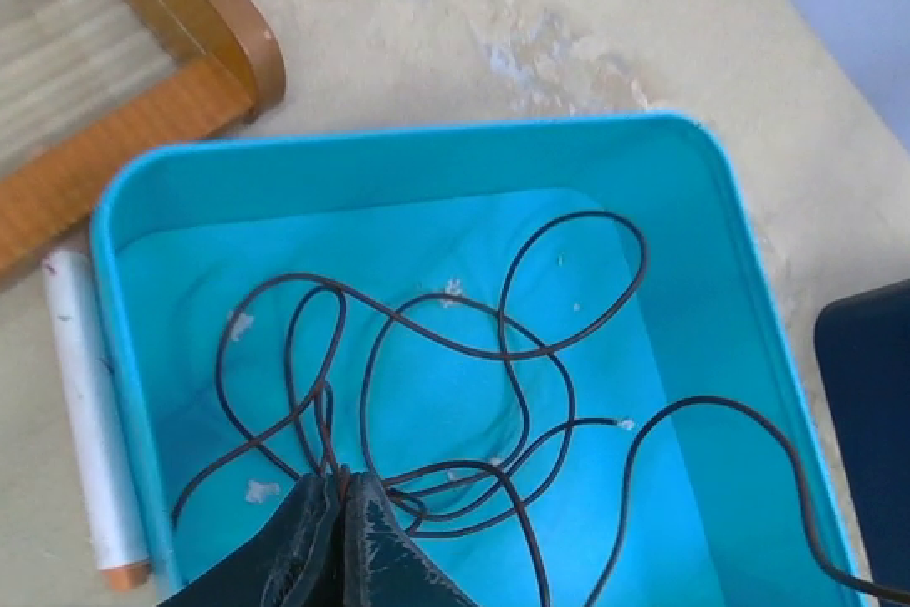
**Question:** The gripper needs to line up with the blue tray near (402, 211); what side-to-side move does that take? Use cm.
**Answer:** 1.5 to the right

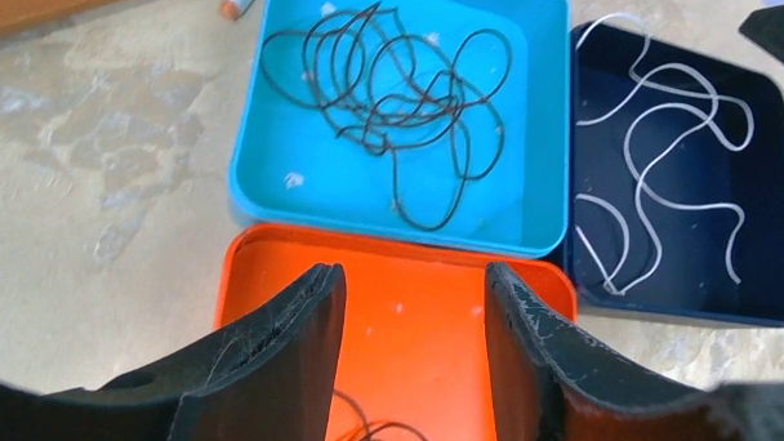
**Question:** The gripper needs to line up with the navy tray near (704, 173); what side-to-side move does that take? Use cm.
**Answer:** 21.7 to the right

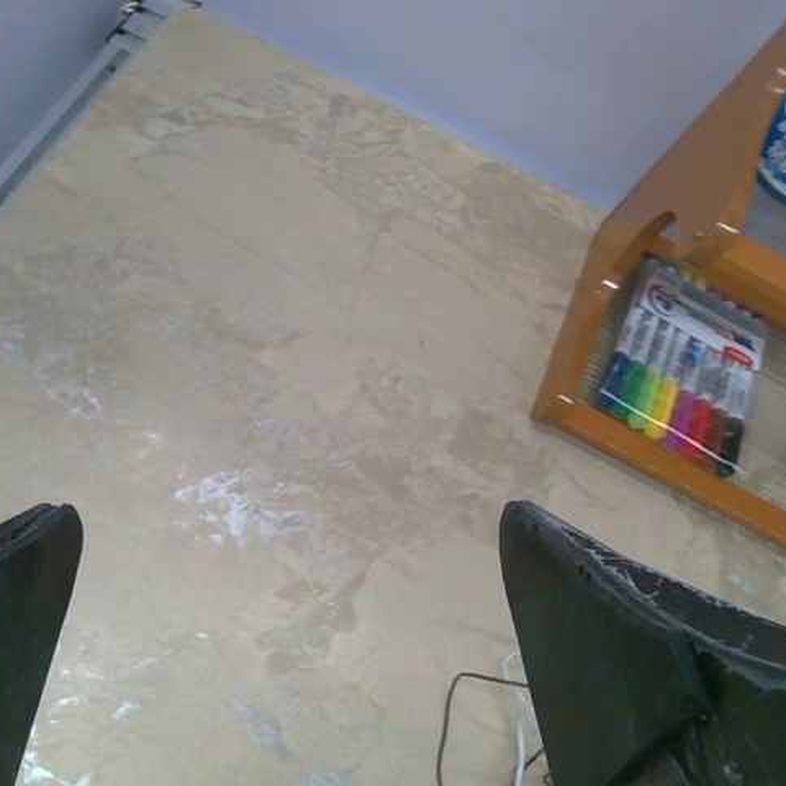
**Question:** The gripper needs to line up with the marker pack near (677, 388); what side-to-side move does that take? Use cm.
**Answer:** 23.9 to the right

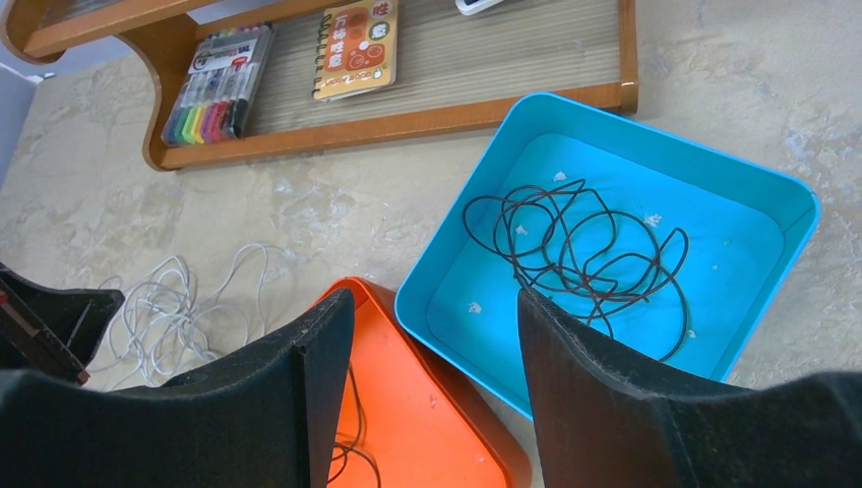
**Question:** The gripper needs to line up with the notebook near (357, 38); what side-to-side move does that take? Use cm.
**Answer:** 7.6 to the left

